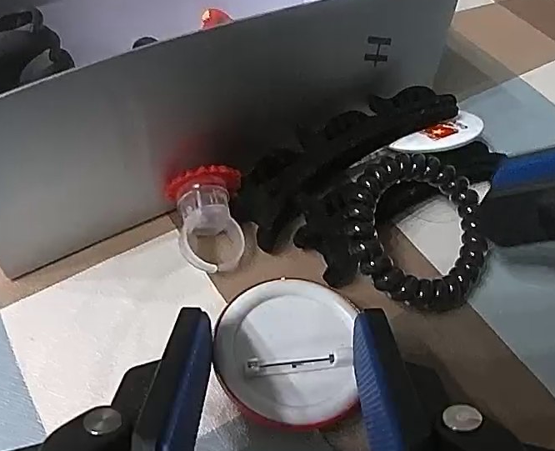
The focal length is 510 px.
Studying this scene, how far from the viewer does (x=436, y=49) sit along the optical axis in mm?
184

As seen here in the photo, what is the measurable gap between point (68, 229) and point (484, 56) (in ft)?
0.726

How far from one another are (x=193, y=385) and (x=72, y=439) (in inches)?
1.14

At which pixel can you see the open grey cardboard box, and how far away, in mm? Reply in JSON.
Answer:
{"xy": [147, 127], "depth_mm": 137}

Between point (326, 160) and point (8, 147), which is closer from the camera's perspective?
point (8, 147)

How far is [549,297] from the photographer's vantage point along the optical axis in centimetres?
15.8

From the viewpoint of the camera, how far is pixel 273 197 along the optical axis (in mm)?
160

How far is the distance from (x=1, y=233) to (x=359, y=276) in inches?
4.30

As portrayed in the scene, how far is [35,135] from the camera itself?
118 mm

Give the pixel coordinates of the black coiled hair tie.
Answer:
(413, 229)

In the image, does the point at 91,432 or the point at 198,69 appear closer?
the point at 91,432

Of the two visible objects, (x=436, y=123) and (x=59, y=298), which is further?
(x=436, y=123)

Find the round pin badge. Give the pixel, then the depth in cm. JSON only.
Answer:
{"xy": [287, 363], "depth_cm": 12.3}

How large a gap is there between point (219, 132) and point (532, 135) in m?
0.146

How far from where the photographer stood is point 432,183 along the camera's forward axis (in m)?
0.171

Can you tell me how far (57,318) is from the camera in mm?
142

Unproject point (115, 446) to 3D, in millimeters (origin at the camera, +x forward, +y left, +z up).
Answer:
(74, 26, -35)

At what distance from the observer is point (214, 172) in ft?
0.509

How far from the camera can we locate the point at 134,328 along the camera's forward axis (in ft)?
0.469

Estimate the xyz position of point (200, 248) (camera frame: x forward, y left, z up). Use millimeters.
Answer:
(161, 24, -7)
